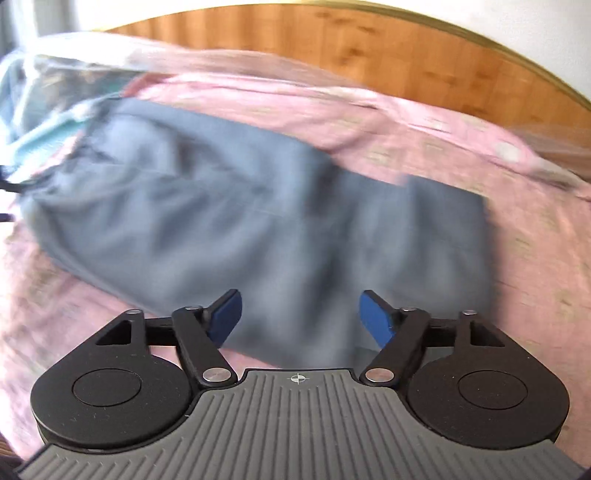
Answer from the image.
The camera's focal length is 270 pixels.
Comparing pixel (172, 291) and pixel (410, 72), the more distant object is pixel (410, 72).
Measured from the camera, pixel (492, 253) is thirty centimetres away.
Measured from the camera, pixel (145, 42) is forty-four centimetres away.
The camera's distance to pixel (327, 84) comes out to fifty-one centimetres.
A straight line from pixel (410, 72) to pixel (423, 319) would be fifty-four centimetres long.
Along the camera's viewing axis, pixel (423, 319) is eight centimetres out.
